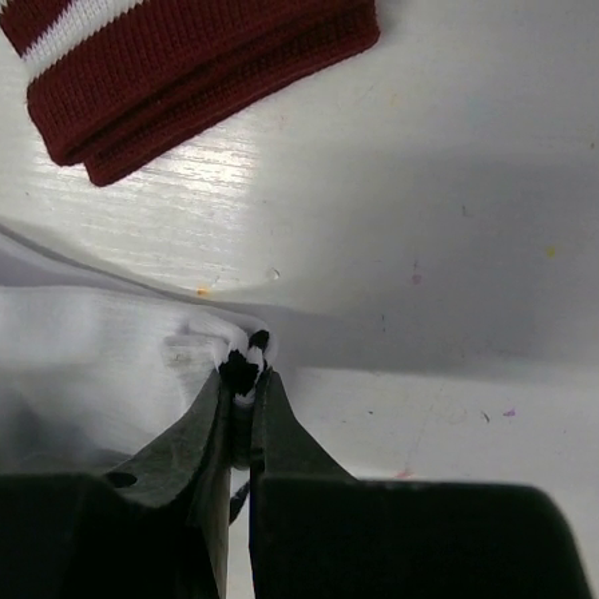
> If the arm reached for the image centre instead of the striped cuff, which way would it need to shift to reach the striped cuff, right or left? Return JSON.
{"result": "left"}
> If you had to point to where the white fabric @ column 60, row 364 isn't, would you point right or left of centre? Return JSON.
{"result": "right"}
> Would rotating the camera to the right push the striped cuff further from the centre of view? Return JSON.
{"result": "yes"}
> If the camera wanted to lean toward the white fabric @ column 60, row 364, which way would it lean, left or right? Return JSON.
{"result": "left"}
